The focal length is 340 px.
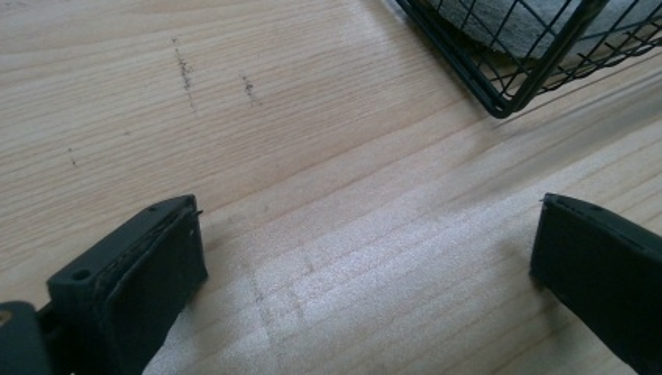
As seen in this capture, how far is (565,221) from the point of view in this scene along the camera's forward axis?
7.6 centimetres

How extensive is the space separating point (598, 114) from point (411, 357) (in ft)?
0.360

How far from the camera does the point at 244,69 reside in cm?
13.4

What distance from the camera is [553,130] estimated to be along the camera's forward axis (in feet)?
0.393

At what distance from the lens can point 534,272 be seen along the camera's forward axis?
9.7 centimetres

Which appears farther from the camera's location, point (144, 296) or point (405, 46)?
point (405, 46)

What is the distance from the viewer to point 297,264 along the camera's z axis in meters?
0.100

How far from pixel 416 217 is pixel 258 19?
0.110 m

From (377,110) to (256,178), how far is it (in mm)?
50

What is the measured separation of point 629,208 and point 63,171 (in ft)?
0.610

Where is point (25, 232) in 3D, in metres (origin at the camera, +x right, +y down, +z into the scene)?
(-0.095, 0.014, 0.104)

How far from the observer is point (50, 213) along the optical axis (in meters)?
0.107

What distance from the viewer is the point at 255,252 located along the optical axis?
102 mm

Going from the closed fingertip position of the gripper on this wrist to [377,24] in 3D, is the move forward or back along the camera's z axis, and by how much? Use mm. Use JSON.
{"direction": "forward", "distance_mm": 32}

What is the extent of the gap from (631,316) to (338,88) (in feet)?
0.347

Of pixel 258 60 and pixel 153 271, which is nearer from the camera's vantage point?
pixel 153 271

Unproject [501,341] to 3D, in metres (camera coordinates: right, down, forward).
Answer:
(0.046, 0.041, 0.090)

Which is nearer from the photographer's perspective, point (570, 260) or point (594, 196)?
point (570, 260)

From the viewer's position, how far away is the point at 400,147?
117 millimetres

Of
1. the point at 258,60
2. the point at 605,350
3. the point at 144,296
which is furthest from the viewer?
the point at 258,60

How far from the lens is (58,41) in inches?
5.57

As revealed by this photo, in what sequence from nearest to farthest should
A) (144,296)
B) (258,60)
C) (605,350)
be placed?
(144,296)
(605,350)
(258,60)

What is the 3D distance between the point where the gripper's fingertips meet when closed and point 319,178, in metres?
0.017

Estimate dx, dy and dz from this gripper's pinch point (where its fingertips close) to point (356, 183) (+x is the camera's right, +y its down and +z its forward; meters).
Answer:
(-0.001, -0.009, -0.002)

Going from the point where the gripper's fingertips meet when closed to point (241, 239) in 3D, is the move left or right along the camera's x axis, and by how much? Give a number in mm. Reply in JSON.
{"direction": "left", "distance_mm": 37}

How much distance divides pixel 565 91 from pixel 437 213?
7.4 cm

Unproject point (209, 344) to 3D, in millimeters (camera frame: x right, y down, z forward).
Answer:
(-33, 42, 91)
